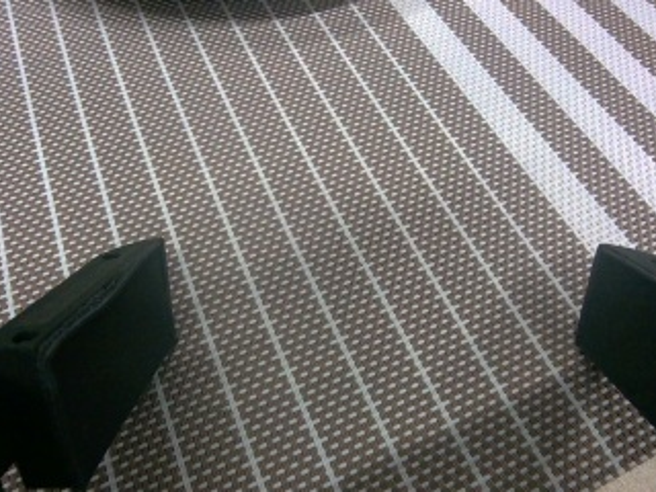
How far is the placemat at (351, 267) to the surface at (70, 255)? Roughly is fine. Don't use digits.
Seven centimetres.
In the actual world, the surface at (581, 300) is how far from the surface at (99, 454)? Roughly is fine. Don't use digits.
Ten centimetres.
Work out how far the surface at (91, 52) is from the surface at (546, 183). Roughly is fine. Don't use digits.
Fourteen centimetres.
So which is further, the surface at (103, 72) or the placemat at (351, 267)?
The surface at (103, 72).
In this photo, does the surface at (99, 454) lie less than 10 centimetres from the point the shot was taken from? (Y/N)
Y.
